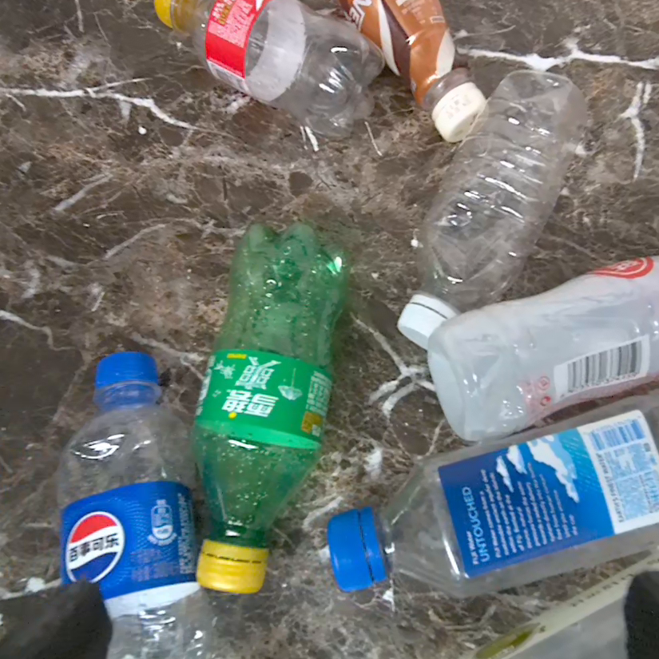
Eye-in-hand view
**For a two-finger grasp, how wide is the green bottle at (x=263, y=400)? (Unit: mm)**
Roughly 56 mm

**What depth does the camera see the green bottle at (x=263, y=400) at? (Unit: mm)**
Roughly 234 mm

